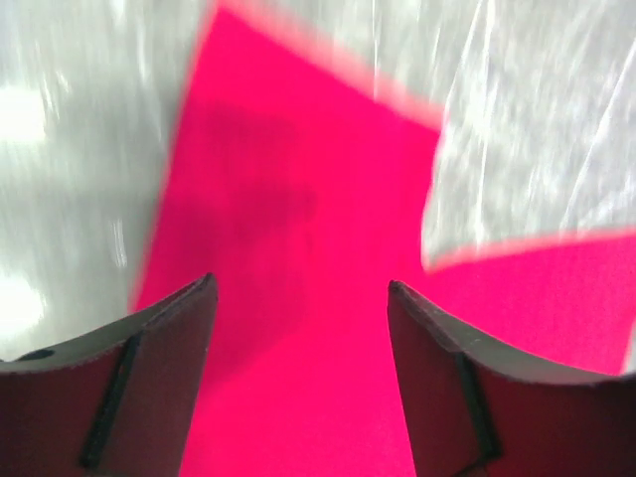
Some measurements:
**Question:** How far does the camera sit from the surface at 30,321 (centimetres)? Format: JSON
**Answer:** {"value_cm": 17.3}

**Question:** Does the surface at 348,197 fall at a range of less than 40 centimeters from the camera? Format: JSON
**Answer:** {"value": true}

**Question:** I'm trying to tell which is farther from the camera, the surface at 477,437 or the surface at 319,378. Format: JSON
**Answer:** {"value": "surface at 319,378"}

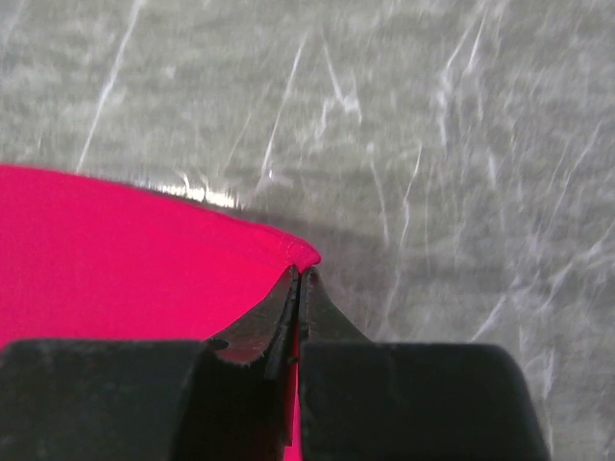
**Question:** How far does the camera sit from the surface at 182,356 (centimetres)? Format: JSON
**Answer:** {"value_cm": 3.3}

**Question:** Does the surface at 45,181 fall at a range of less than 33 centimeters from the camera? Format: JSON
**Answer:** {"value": true}

